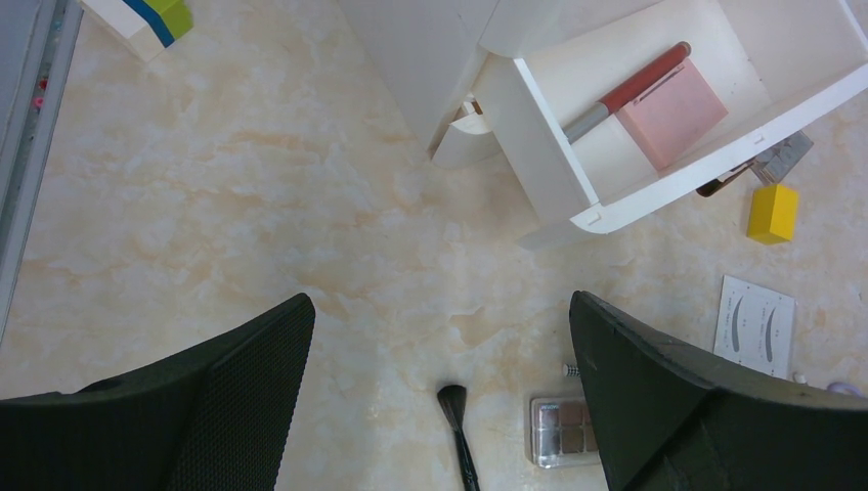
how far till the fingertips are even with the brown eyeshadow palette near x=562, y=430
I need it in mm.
34mm
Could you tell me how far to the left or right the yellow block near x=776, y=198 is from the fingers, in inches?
Right 12.3in
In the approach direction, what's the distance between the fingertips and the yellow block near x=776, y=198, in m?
0.216m
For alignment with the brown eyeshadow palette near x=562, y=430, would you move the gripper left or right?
Right
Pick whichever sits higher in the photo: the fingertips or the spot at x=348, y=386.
The fingertips
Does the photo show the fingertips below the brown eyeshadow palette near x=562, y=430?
No
